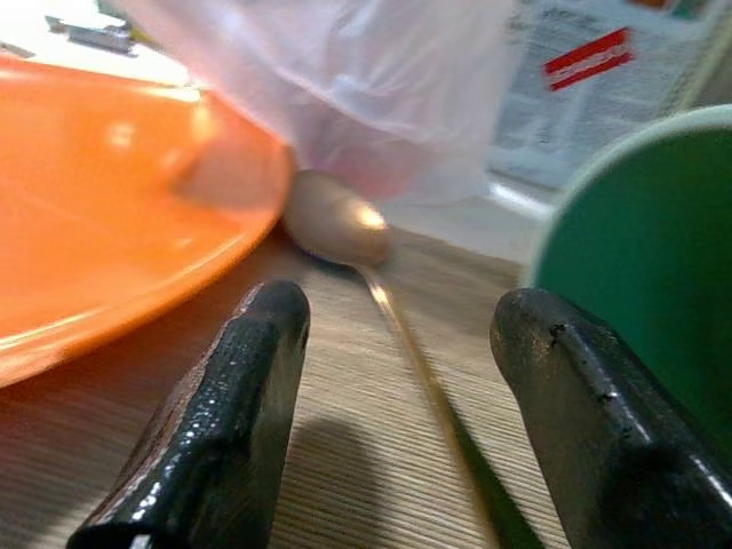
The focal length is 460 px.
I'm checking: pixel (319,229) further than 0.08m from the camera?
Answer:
yes
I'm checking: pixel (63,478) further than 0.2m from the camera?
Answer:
no
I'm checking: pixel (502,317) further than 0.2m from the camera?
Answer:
no
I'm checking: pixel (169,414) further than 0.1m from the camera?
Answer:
no
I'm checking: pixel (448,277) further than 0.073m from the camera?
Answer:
yes
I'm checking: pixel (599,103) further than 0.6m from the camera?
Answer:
no
